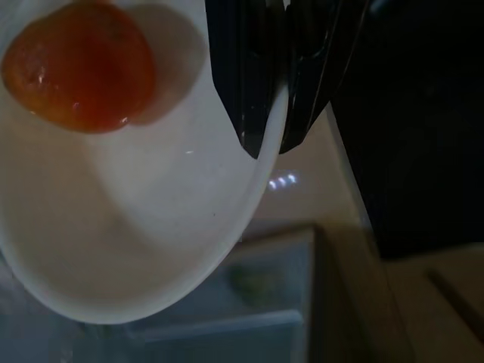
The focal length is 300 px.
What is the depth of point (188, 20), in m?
0.124
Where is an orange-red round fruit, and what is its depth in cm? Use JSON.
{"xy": [79, 65], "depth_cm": 11.4}
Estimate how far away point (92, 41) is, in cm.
11.4
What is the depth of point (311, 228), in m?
0.679
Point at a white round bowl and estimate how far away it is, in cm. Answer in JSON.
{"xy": [136, 243], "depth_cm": 13.1}
